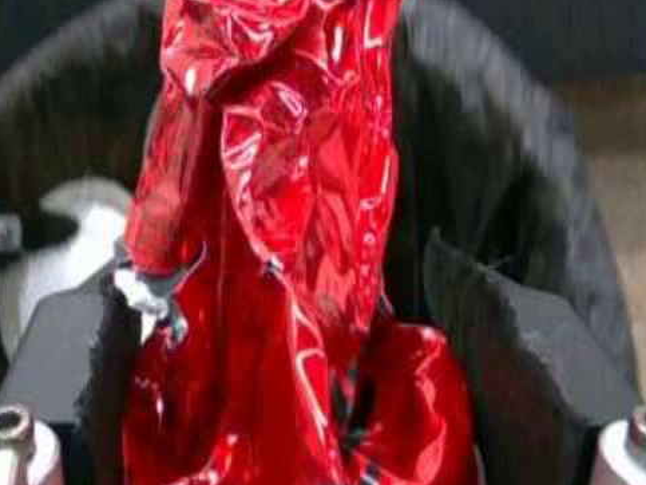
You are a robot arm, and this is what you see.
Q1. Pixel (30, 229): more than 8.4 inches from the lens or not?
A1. yep

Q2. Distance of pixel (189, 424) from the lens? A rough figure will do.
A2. 4 inches

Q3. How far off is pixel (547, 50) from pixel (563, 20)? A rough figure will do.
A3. 1 inch

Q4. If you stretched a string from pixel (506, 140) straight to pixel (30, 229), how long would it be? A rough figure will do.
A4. 8 inches

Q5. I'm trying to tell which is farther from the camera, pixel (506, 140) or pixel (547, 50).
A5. pixel (547, 50)

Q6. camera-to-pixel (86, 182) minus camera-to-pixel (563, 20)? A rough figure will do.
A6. -12 inches

